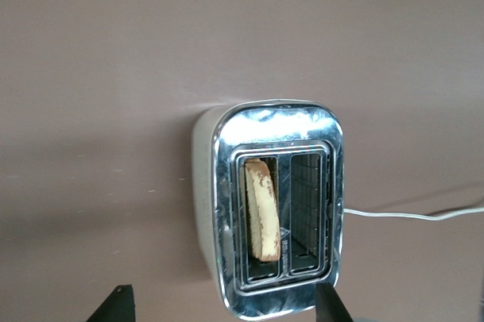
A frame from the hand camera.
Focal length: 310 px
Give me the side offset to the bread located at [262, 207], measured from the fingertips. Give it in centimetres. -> right: 3
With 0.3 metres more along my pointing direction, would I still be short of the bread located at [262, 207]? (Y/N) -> N
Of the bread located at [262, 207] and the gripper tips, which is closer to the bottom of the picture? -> the gripper tips
